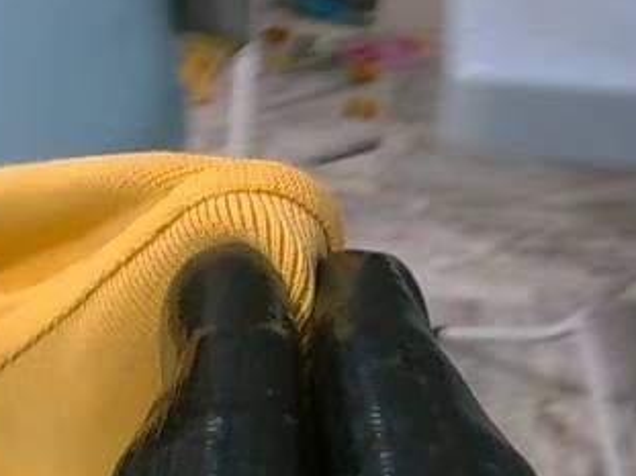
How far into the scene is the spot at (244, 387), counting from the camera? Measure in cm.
6.8 cm

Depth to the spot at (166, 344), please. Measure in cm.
8.6 cm

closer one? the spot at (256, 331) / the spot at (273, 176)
the spot at (256, 331)

